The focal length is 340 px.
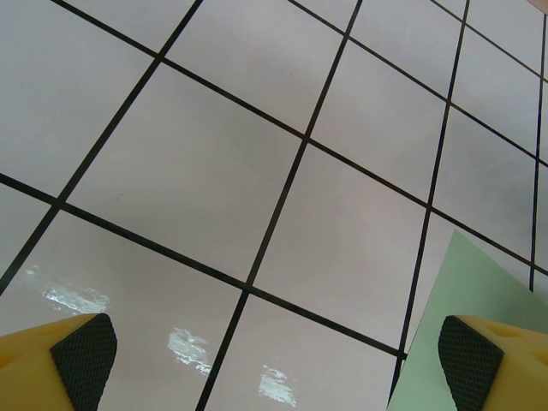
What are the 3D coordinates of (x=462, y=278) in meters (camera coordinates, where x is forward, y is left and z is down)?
(0.227, -0.129, 0.048)

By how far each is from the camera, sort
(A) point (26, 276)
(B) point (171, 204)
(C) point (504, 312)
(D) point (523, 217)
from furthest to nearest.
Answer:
(D) point (523, 217)
(C) point (504, 312)
(B) point (171, 204)
(A) point (26, 276)

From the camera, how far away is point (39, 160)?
16.0 centimetres

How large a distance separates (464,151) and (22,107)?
290 millimetres

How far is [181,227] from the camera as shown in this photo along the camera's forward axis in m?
0.17

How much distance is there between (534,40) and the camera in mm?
345

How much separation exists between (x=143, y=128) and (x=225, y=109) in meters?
0.05

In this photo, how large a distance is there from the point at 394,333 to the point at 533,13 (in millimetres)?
383

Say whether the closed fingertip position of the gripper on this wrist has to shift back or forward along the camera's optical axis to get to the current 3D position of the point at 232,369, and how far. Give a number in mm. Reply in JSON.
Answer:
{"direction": "forward", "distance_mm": 70}

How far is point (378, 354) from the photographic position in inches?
7.52

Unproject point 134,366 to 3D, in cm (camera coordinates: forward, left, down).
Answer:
(15.0, 6.1, 7.1)

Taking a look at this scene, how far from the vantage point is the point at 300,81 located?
22.7 centimetres

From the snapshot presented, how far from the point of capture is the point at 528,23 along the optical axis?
1.149 ft

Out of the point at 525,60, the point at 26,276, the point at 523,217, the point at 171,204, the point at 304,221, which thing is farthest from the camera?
the point at 525,60

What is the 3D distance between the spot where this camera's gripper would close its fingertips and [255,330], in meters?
0.08

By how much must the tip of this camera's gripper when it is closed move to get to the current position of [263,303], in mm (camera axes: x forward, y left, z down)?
(84, 6, 16)

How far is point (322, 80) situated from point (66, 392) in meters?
0.22

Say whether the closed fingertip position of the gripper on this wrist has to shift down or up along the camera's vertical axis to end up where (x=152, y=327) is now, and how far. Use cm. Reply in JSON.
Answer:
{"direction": "down", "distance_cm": 2.2}

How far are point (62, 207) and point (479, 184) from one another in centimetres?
27.8

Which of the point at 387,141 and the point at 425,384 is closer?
the point at 425,384

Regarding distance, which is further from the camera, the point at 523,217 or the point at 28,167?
the point at 523,217

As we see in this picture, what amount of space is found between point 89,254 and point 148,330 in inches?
1.75

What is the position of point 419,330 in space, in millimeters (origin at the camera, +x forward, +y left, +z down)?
(204, -90, 75)

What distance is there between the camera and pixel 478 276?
9.15 inches

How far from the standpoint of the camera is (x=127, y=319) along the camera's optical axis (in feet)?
0.51

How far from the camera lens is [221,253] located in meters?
0.18

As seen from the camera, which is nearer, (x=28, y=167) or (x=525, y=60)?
(x=28, y=167)
